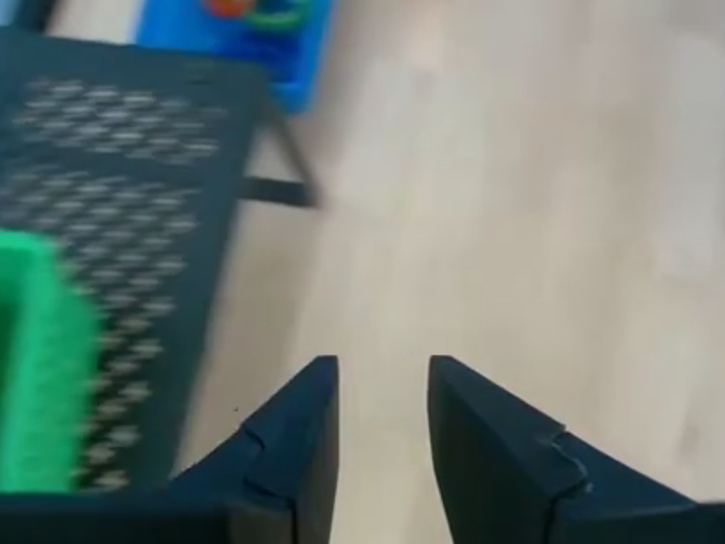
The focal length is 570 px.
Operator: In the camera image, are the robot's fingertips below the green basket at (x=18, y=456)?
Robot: No.
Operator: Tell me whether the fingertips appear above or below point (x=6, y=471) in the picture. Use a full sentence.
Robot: In the picture, the fingertips are above point (x=6, y=471).
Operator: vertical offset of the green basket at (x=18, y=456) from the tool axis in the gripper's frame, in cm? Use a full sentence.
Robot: The gripper's vertical error to the green basket at (x=18, y=456), expressed in its own frame, is 4.5cm down.
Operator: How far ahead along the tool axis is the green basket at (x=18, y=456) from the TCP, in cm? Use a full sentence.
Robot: Projected onto the approach axis, the distance from the fingertips to the green basket at (x=18, y=456) comes to 3.6cm.
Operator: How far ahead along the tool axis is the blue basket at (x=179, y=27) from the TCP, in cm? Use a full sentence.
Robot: Projected onto the approach axis, the distance from the fingertips to the blue basket at (x=179, y=27) comes to 31.2cm.
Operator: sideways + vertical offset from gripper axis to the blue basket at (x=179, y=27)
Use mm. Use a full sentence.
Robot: The in-plane displacement from the gripper axis to the blue basket at (x=179, y=27) amounts to 109mm to the left and 86mm up.
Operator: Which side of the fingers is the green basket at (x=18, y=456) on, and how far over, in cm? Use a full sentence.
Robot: In the left-right direction, the green basket at (x=18, y=456) is displaced from the claw by 9.7cm to the left.
